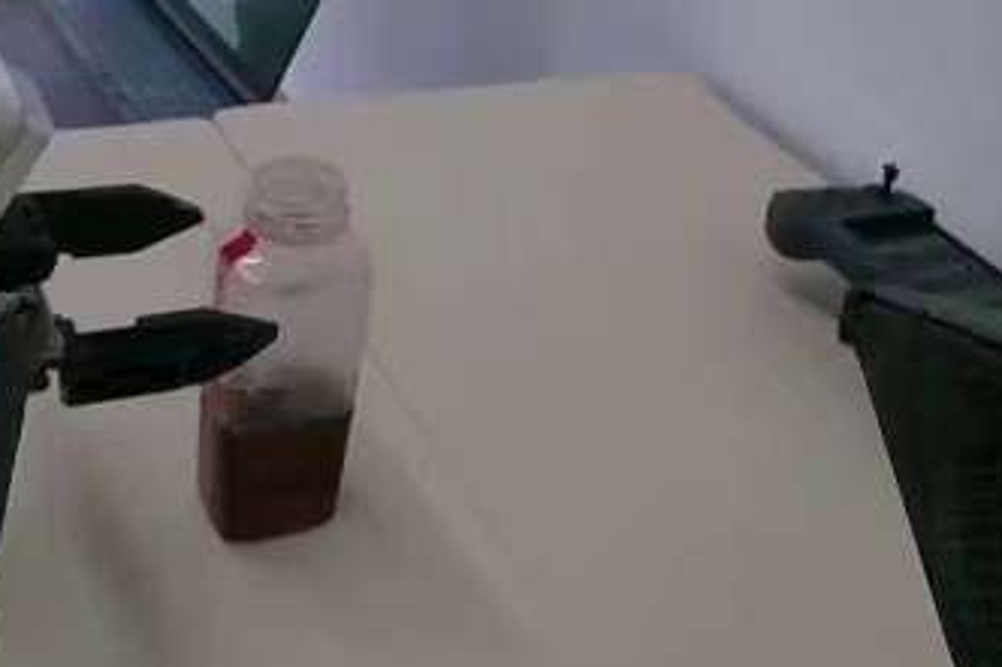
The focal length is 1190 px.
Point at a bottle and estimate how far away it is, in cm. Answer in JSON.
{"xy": [294, 270], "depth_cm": 45.2}
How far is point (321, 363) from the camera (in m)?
0.47
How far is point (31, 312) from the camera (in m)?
0.10
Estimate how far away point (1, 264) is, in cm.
39.4
